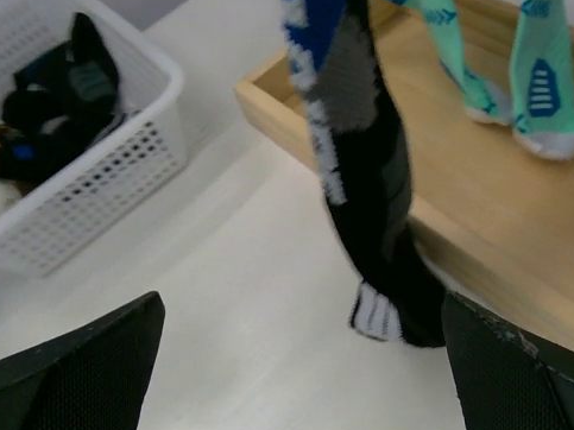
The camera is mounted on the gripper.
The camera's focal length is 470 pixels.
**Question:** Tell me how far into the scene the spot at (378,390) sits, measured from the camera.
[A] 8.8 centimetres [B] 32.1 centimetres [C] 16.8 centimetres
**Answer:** [B]

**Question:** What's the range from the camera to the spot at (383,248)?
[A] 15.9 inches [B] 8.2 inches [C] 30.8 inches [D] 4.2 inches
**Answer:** [B]

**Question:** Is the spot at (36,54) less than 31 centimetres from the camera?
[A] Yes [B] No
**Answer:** [B]

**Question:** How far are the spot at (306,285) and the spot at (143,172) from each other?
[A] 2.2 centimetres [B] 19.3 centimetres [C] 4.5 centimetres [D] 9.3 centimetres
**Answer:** [B]

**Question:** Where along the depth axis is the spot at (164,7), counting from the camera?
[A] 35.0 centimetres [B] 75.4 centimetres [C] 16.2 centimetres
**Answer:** [B]

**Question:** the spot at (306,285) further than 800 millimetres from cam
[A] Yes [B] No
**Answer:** [B]

